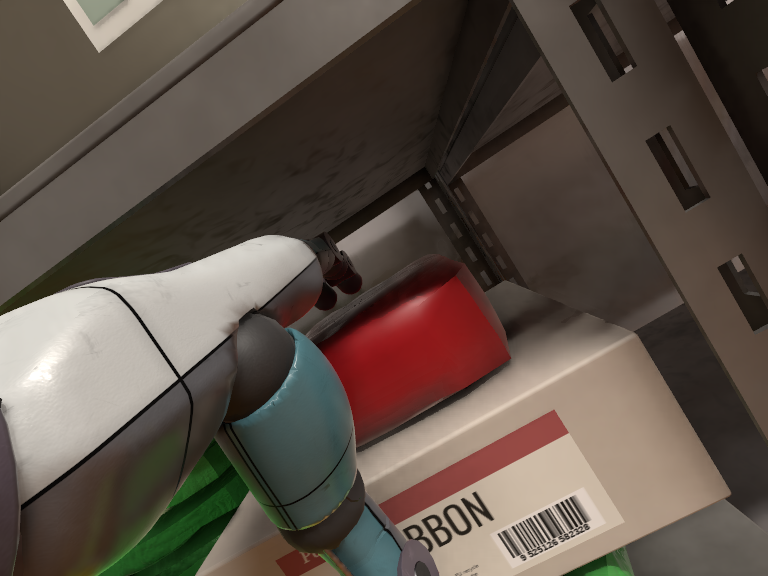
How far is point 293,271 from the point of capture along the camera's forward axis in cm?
12.8

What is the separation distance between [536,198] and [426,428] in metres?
0.66

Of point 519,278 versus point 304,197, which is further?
point 519,278

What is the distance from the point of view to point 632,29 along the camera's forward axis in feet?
0.37

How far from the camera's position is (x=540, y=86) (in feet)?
1.44

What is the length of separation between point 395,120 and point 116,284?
0.27m

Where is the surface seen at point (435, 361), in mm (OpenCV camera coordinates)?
(26, 37, 175)

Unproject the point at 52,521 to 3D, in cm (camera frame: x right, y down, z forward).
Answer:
(-5.0, 3.5, 5.2)

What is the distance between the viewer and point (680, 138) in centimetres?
11.6

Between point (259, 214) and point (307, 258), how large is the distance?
0.630 ft

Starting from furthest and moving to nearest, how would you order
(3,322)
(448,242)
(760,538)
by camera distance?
(448,242) > (760,538) > (3,322)

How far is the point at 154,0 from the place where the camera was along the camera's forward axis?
0.476ft

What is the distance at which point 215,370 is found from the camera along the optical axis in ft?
0.26

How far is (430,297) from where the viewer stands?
0.18 metres

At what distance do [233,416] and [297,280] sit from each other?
52 millimetres

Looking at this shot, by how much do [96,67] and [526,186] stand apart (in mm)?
707

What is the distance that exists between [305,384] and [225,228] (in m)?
0.24

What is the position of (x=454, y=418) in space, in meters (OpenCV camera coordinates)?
(0.033, 0.062, 0.166)

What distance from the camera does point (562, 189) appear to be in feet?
2.33

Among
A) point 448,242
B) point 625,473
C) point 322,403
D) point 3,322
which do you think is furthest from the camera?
point 448,242

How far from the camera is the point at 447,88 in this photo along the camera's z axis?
0.29m

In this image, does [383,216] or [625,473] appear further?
[383,216]
